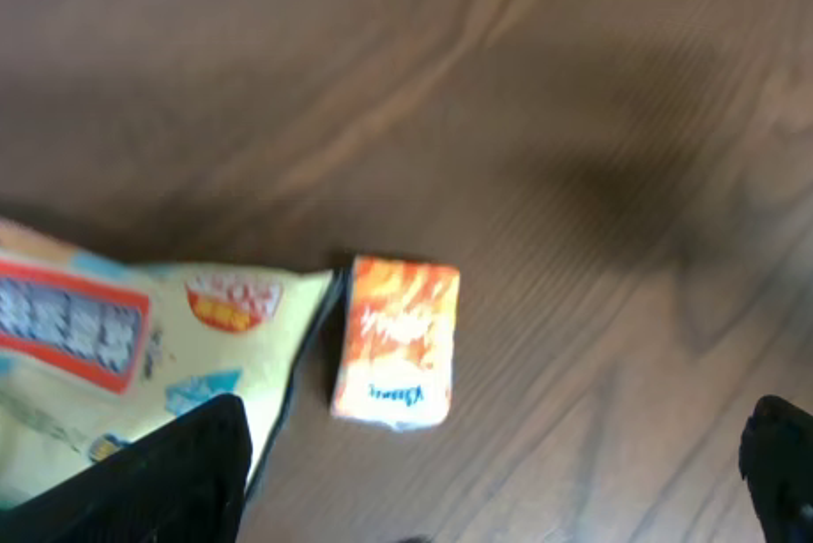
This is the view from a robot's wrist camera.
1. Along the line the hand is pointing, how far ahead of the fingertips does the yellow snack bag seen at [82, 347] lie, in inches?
4.3 in
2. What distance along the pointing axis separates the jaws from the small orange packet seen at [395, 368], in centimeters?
13.4 cm
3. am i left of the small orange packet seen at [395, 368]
no
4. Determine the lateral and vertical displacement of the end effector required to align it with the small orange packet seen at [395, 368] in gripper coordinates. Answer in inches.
left: 1.7 in; down: 3.9 in
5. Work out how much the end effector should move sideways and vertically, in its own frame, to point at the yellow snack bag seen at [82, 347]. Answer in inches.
left: 6.4 in; down: 2.8 in
